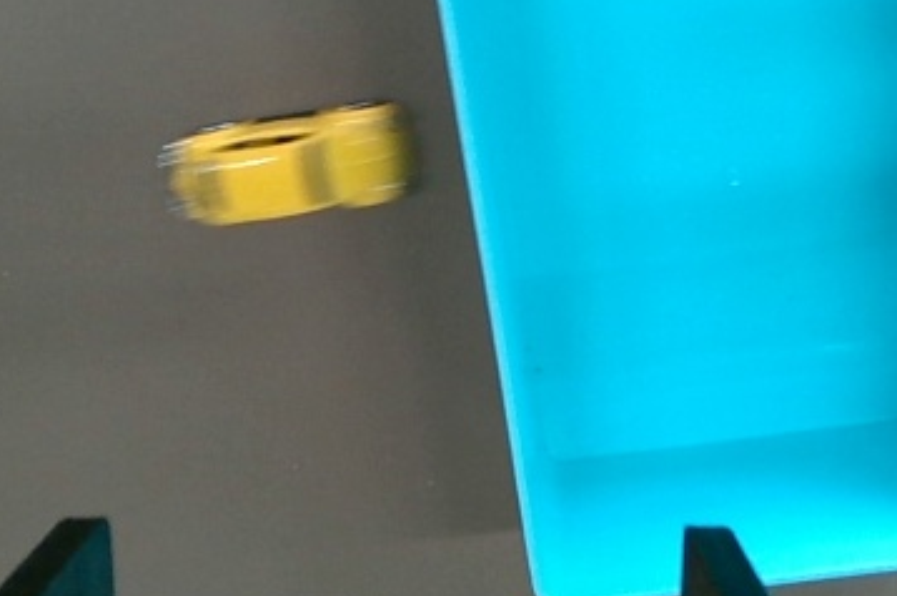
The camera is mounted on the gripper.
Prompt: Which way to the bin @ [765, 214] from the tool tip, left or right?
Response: right

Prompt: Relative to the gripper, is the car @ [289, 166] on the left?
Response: yes

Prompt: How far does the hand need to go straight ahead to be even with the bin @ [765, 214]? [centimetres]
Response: 31.4 cm

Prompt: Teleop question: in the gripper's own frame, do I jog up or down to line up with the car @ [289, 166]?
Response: up

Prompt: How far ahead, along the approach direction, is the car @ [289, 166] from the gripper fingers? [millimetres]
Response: 251 mm

